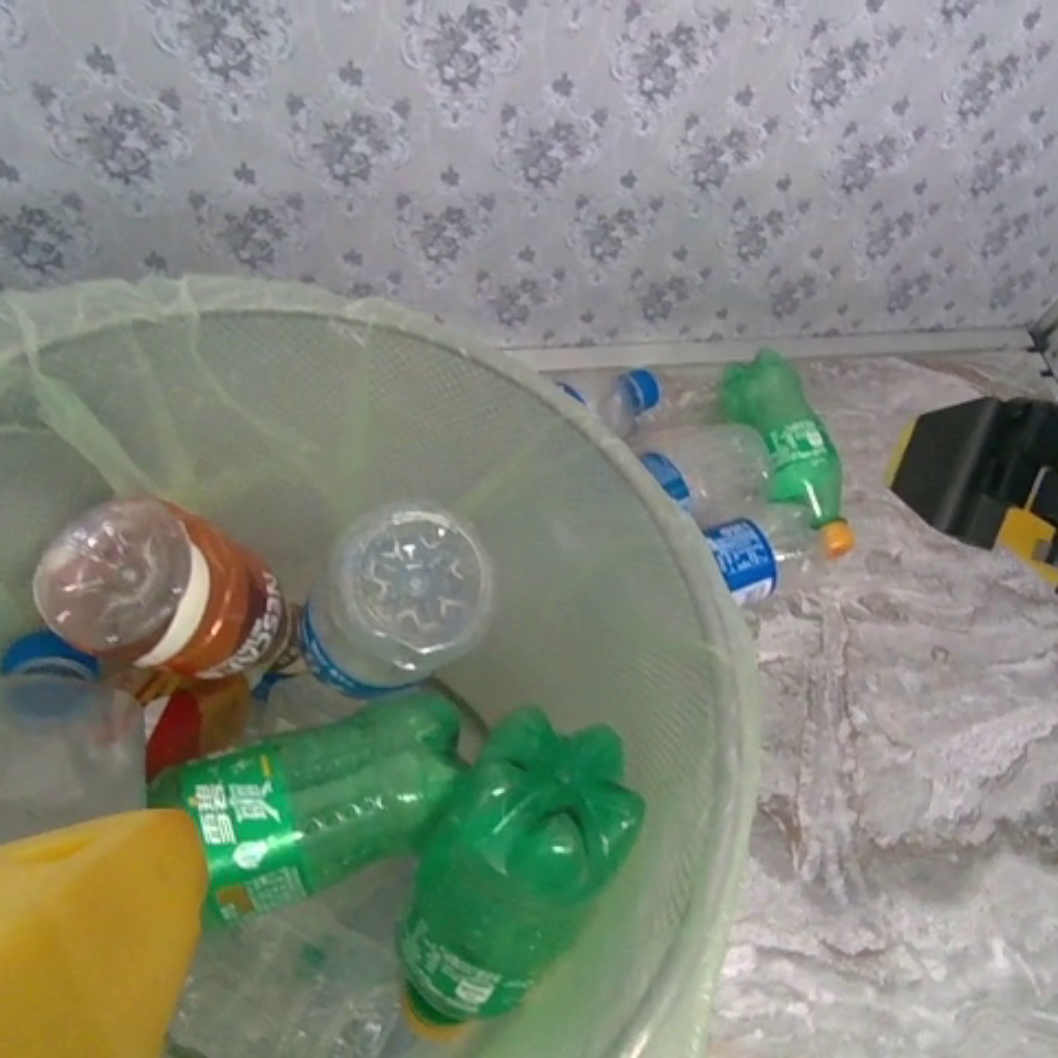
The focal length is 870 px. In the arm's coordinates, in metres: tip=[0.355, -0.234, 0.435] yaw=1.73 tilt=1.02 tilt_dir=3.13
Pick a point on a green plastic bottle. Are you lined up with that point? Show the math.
Green plastic bottle: pixel (296, 810)
Where the gripper would land if lowered straight down: (443, 996)
Gap right in the picture ≈ -0.058 m
Gap up in the picture ≈ 0.056 m
Picture right, in the arm's axes = (cos(yaw), sin(yaw)) = (cos(1.73), sin(1.73)) = (-0.159, 0.987)
Picture up, in the arm's axes = (-sin(yaw), cos(yaw)) = (-0.987, -0.159)
Move = gap right × picture right + gap up × picture up = -0.058 × (-0.159, 0.987) + 0.056 × (-0.987, -0.159) = (-0.046, -0.066) m
Goal = tip + move = (0.355, -0.234) + (-0.046, -0.066) = (0.309, -0.300) m
Length of the move = √((-0.046)² + (-0.066)²) = 0.080 m
Lined up (within 0.02 m)? 0.080 ≥ 0.02, so no
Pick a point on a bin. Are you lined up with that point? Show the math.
Bin: pixel (272, 406)
Where the gripper would land if lowered straight down: (443, 996)
Gap right in the picture ≈ -0.086 m
Gap up in the picture ≈ 0.179 m
Picture right, in the arm's axes = (cos(yaw), sin(yaw)) = (cos(1.73), sin(1.73)) = (-0.159, 0.987)
Picture up, in the arm's axes = (-sin(yaw), cos(yaw)) = (-0.987, -0.159)
Move = gap right × picture right + gap up × picture up = -0.086 × (-0.159, 0.987) + 0.179 × (-0.987, -0.159) = (-0.163, -0.113) m
Goal = tip + move = (0.355, -0.234) + (-0.163, -0.113) = (0.192, -0.347) m
Length of the move = √((-0.163)² + (-0.113)²) = 0.198 m
Lined up (within 0.02 m)? 0.198 ≥ 0.02, so no
